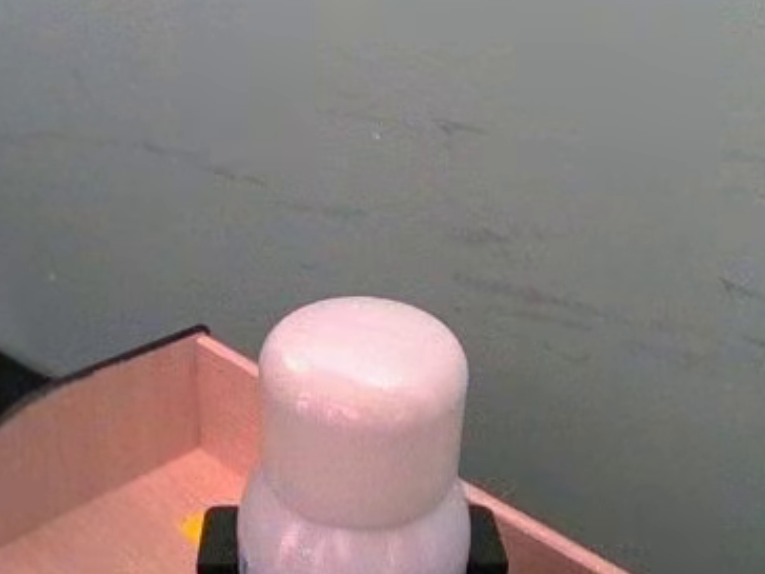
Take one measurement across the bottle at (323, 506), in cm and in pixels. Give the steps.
Physical size ≈ 3.9 cm
Edge pixels: (240, 506), (467, 506)
Apparent size = 467 - 240 = 227 px
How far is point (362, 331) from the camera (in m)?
0.132
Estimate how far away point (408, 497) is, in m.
0.128
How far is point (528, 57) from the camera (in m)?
0.285
